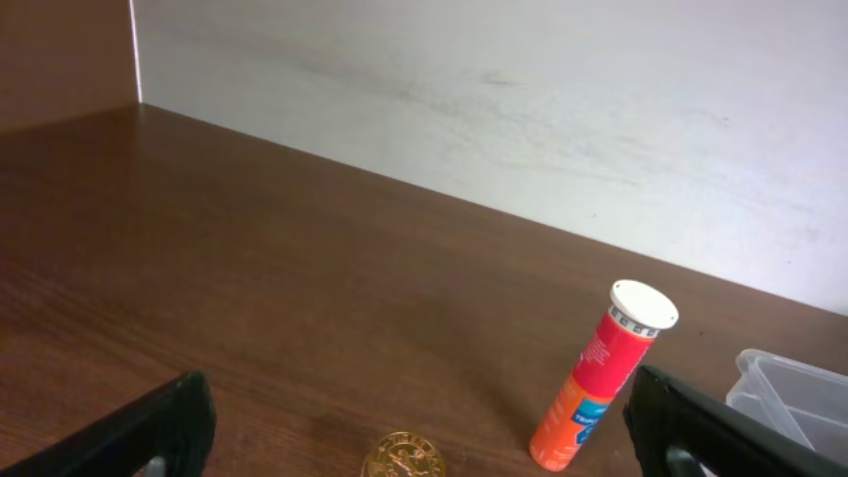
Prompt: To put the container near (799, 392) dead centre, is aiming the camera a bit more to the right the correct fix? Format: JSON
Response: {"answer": "yes"}

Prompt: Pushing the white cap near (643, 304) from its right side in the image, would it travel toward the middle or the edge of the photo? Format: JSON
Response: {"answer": "the middle"}

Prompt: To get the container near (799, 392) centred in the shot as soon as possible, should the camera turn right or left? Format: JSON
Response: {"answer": "right"}

